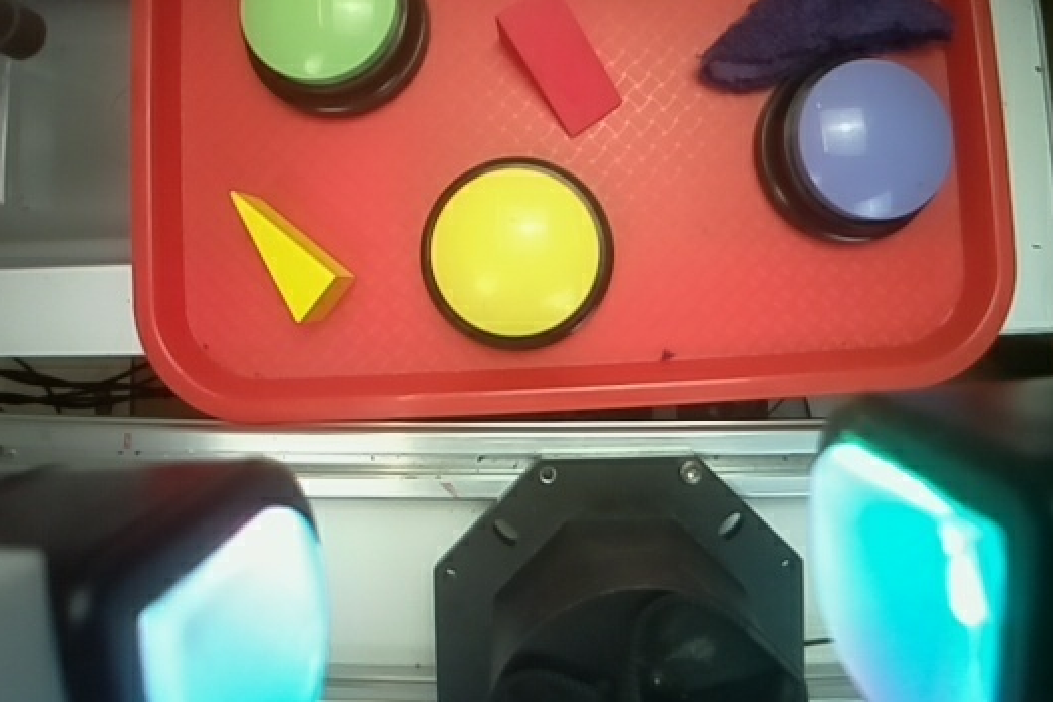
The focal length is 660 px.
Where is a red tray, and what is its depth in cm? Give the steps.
Pixel: (725, 307)
Opposite edges: (137, 119), (992, 68)
Apparent span = sqrt((992 - 137)**2 + (119 - 68)**2) = 857 px
Actual span ~ 39.7 cm
Depth = focal length * actual span / apparent span = 660 * 39.7 / 857 = 30.6 cm
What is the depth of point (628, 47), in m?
0.310
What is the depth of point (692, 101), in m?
0.309
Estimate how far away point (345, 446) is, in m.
0.293
